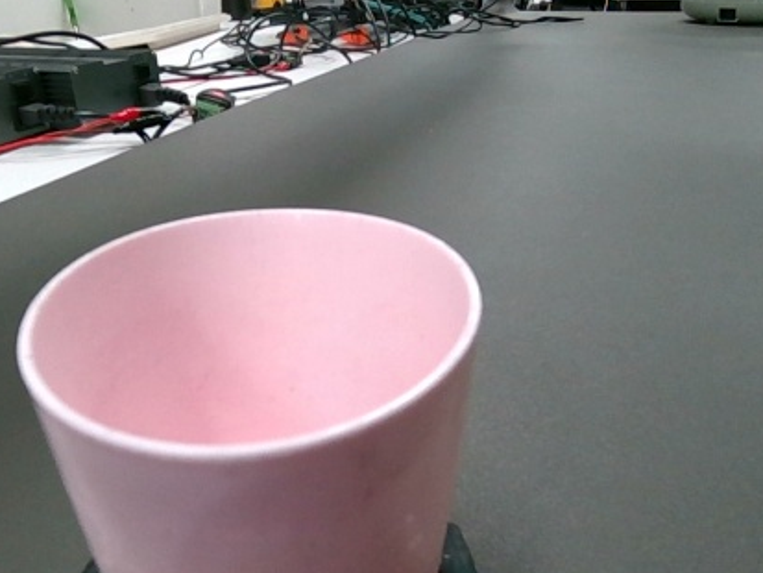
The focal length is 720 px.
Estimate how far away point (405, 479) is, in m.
0.09
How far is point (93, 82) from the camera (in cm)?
62.1
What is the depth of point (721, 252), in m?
0.34
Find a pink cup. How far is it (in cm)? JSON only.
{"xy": [248, 376], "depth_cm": 14.9}
